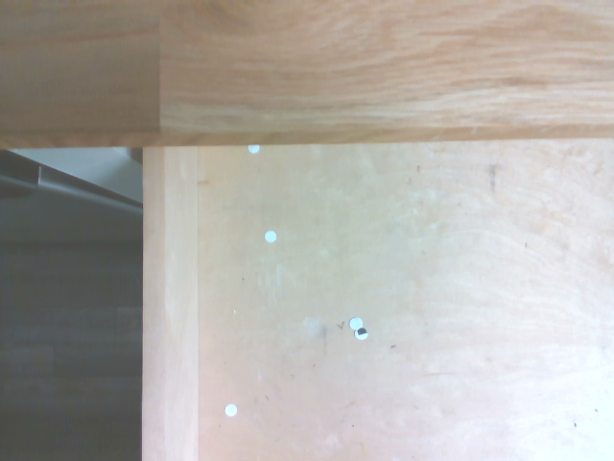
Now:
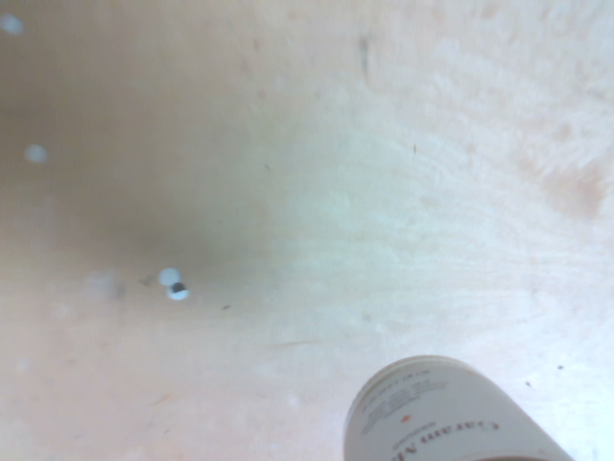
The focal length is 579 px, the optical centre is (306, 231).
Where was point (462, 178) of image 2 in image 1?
[558, 266]
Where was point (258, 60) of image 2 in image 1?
[420, 180]
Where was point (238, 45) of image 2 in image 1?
[407, 170]
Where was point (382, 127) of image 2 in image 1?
[503, 229]
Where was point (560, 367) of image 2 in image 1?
out of view
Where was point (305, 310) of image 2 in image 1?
[446, 352]
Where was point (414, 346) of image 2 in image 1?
[520, 380]
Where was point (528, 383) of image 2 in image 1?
[596, 410]
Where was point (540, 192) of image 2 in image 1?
[612, 279]
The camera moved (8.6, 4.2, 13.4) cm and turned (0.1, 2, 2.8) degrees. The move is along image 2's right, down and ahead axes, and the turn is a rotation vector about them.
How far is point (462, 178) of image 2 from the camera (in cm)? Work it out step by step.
Same point in image 1: (558, 266)
Lens distortion: small
Corrected for the turn = (558, 266) rotated by (-0.1, -2, -2.8) degrees = (536, 255)
Parallax in y = 255 - 178 = 77 px
Pixels from centre = 255 - 231 = 24 px
Depth = (focal length · move down - pixels from centre · move ahead) / parallax = (579 · 4.2 - 24 · 13.4) / 77 = (2431.8 - 321.6) / 77 = 2110.2 / 77 = 27.4 cm
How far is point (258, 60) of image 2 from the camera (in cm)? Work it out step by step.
Same point in image 1: (420, 180)
Lens distortion: small
Corrected for the turn = (420, 180) rotated by (-0.1, -2, -2.8) degrees = (397, 176)
Parallax in x = 397 - 258 = 139 px
Pixels from centre = 397 - 306 = 91 px
Depth = (focal length · move right - pixels from centre · move ahead) / parallax = (579 · 8.6 - 91 · 13.4) / 139 = (4979.4 - 1219.4) / 139 = 3760 / 139 = 27.1 cm
